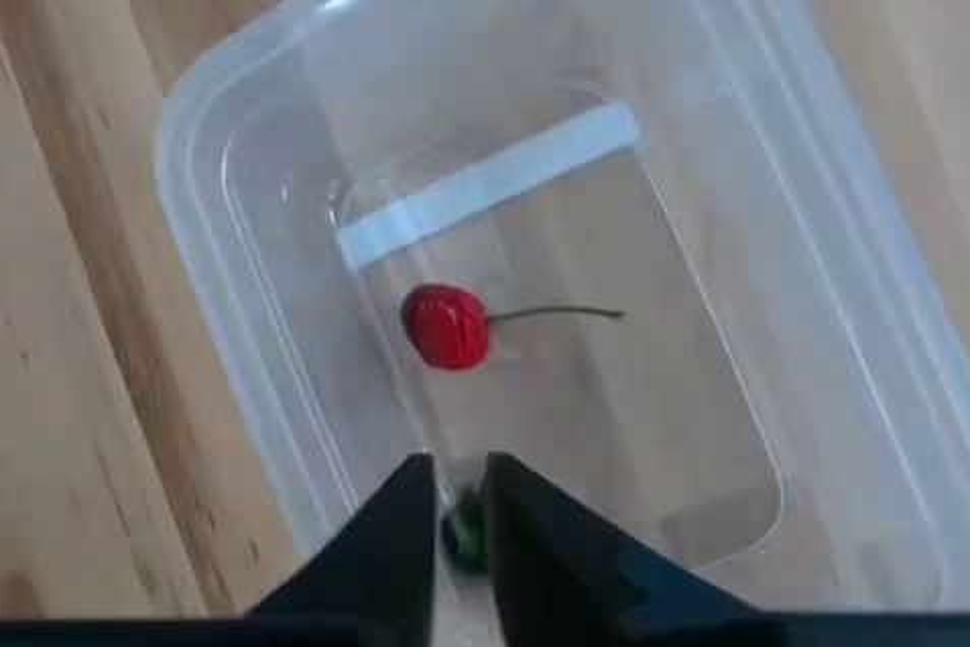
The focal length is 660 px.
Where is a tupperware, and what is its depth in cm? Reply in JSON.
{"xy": [879, 440], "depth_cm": 16.1}
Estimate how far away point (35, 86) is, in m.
0.205
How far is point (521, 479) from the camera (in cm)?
9.3
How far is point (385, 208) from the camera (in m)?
0.181
